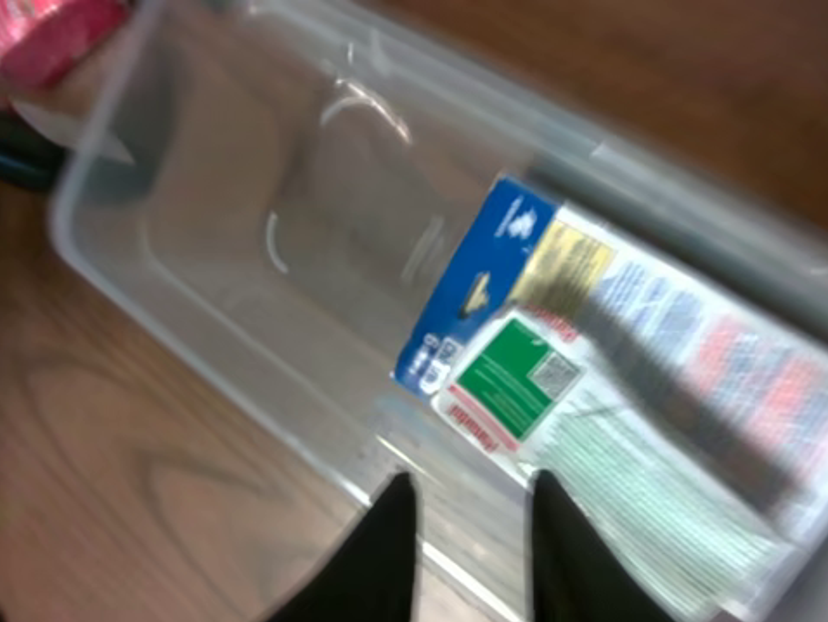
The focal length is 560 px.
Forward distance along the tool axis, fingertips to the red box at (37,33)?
26.3 centimetres in the pointing direction.
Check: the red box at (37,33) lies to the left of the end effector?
yes
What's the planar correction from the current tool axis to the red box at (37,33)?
Move 23.8 centimetres to the left and 8.2 centimetres up.
